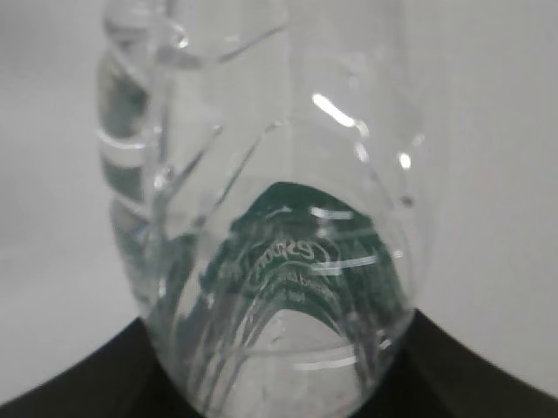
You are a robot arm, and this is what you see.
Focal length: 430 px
true distance pixel (104,218) to pixel (3,223) (mm) = 73
pixel (9,93) depth value (mm) = 204
depth reading for pixel (104,218) (mm) = 283
pixel (43,139) / pixel (0,205) distance (mm) = 40
